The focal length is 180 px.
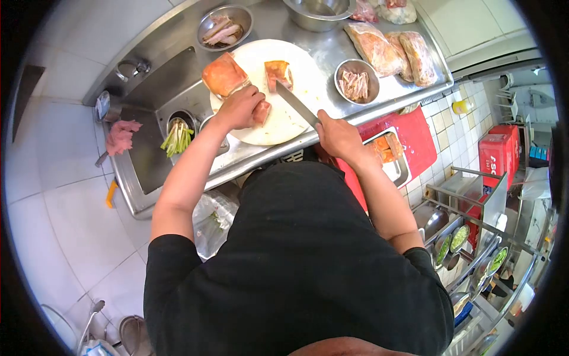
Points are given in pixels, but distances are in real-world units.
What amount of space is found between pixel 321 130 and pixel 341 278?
339 millimetres

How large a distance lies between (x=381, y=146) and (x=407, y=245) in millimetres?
681

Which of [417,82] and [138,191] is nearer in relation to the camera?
[417,82]

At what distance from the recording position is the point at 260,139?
565mm

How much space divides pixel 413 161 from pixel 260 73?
945 millimetres

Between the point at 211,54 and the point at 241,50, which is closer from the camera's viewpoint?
the point at 241,50

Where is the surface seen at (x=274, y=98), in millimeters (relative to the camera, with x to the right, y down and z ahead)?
(-32, -218, 543)

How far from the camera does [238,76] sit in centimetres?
47.7

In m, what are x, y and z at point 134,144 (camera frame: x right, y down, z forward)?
(-0.789, -0.127, 0.707)

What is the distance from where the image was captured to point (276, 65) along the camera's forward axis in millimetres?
471

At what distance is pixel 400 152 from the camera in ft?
2.60

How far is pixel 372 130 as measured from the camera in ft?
2.89

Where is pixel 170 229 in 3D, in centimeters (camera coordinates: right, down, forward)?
(-18.9, 10.1, 24.6)

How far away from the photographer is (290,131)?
55.8cm

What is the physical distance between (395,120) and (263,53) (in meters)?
0.80

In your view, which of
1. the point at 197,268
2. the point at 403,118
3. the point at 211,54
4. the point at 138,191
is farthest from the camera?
the point at 403,118

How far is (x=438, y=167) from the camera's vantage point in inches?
57.04

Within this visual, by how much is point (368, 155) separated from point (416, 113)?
2.783ft

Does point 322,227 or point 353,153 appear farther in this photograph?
point 353,153

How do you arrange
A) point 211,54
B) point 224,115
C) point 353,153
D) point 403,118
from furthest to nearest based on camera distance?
point 403,118, point 211,54, point 224,115, point 353,153

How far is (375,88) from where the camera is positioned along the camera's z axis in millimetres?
563

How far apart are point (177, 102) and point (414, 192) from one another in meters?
2.14

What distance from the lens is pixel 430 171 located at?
4.872 ft
